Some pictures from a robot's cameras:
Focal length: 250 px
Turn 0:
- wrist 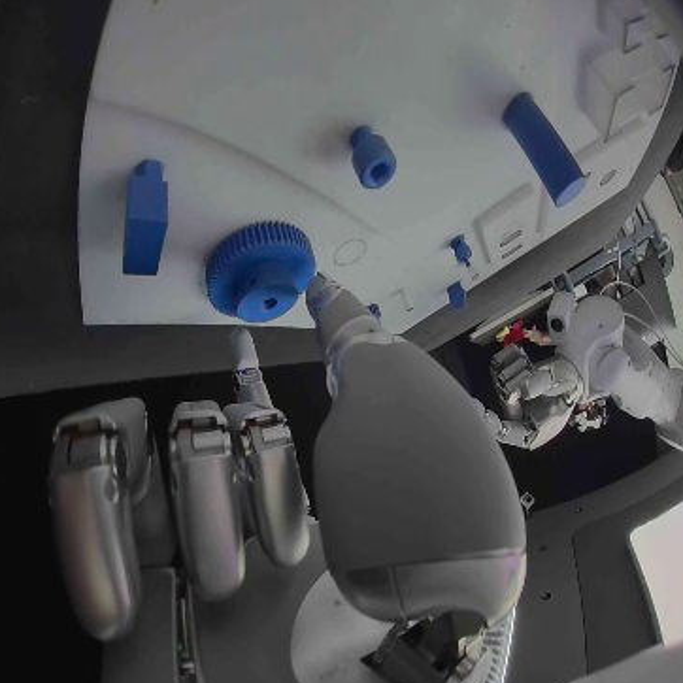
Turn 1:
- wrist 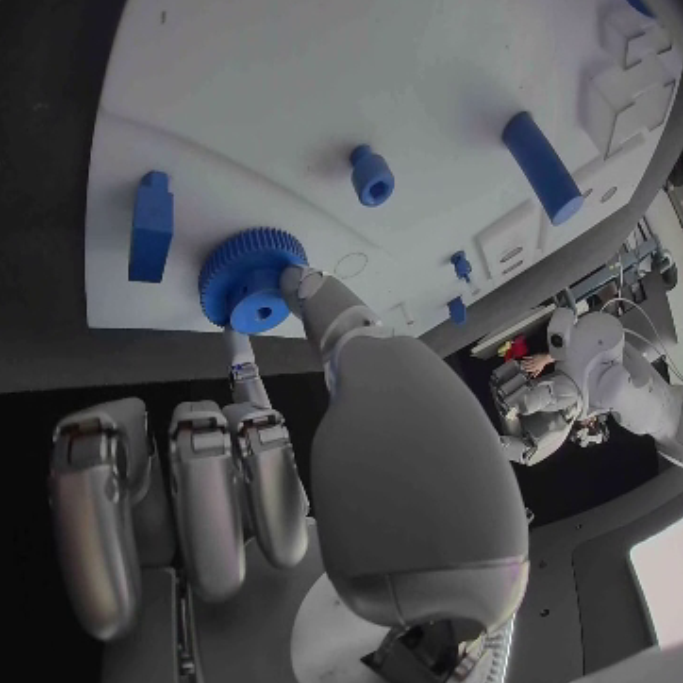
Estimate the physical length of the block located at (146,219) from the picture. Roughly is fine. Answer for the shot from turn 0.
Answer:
It measures roughly 30 millimetres.
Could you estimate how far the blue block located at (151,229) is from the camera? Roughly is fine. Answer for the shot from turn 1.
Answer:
The blue block located at (151,229) sits about 59 millimetres away.
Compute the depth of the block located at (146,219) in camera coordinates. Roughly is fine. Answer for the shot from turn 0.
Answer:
Its depth is about 56 millimetres.
